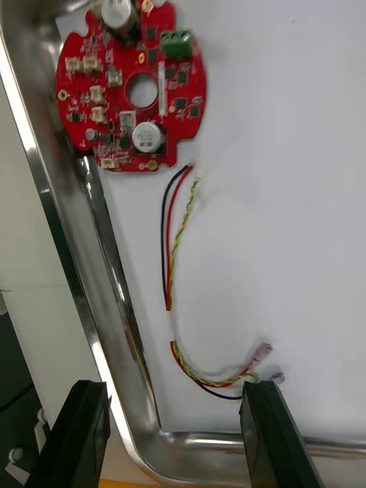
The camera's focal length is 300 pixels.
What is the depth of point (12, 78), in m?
0.168
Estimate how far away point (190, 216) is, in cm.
18.9
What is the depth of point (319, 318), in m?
0.180
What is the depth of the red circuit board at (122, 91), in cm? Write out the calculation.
Real span: about 9.1 cm
Endpoints: (57, 100), (205, 80)
Span in the image = sqrt((205 - 57)^2 + (100 - 80)^2) = 149 px
Depth = focal length * real span / span in the image = 300 * 9.1 / 149 = 18.3 cm
